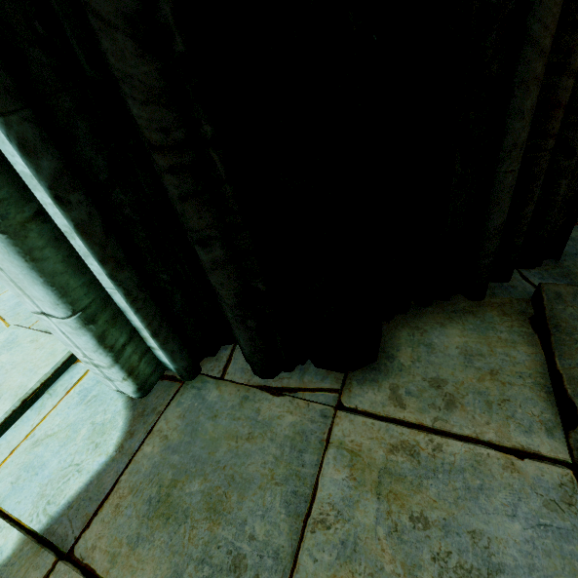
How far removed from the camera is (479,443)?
1153mm

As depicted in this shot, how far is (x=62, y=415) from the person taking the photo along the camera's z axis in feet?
5.34

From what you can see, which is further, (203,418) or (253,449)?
(203,418)

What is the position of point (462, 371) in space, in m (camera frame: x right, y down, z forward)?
(0.74, 0.35, 1.35)

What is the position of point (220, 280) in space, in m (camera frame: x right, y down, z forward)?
(-0.25, -0.03, 1.14)

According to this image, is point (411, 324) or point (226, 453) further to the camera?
point (411, 324)

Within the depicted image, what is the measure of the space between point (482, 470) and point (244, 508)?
838 millimetres

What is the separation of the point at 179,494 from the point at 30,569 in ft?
1.76

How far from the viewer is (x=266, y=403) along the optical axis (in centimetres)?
144

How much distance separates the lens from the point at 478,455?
1.11 m

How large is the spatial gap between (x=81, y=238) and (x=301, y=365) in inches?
42.6

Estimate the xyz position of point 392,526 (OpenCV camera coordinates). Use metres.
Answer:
(0.33, 0.75, 1.01)

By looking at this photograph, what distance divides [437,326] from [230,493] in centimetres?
117

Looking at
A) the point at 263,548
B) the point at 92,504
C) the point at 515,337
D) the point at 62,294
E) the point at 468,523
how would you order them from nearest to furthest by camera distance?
1. the point at 468,523
2. the point at 263,548
3. the point at 62,294
4. the point at 92,504
5. the point at 515,337

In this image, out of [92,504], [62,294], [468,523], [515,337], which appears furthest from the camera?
[515,337]

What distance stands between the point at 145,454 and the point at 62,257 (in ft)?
2.93

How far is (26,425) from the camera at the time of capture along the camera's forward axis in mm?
1626

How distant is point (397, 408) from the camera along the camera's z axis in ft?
4.22

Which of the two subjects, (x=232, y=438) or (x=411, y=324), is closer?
(x=232, y=438)

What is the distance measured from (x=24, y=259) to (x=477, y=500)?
1.69 m

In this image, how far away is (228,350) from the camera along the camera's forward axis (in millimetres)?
1739

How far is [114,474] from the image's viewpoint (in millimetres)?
1342

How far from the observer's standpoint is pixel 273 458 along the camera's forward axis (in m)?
1.25
